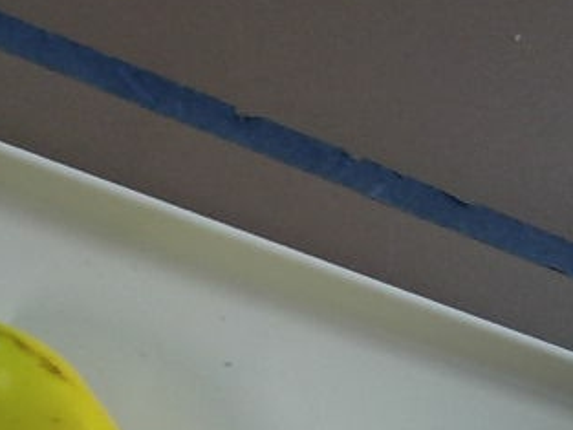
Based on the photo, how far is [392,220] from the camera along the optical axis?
230 millimetres

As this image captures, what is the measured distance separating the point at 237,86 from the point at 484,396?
4.06 inches

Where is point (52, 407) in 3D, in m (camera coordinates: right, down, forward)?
(-0.046, 0.038, 0.164)

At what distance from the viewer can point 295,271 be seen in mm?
212

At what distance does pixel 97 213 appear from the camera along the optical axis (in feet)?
0.676

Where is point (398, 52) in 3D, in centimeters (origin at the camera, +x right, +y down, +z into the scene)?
(3.1, -4.5, 24.4)

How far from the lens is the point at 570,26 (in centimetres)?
26.0

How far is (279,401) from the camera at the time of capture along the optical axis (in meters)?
0.207

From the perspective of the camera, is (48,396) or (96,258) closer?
(48,396)

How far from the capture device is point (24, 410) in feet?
0.529

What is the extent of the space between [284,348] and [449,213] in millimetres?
60

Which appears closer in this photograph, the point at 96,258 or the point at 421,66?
the point at 96,258

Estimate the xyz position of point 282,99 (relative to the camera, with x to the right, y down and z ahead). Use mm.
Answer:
(-1, -30, 232)

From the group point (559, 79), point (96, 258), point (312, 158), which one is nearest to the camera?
point (96, 258)

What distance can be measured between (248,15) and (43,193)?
0.247 ft

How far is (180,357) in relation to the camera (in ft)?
0.668

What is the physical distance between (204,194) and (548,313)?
9.8cm

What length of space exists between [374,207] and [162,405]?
0.077m

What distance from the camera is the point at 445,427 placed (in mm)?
215

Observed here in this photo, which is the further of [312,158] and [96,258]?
[312,158]

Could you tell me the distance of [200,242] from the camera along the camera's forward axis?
0.686ft

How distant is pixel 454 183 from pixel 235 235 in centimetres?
6.6

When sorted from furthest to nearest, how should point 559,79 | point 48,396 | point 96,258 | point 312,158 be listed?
point 559,79 → point 312,158 → point 96,258 → point 48,396
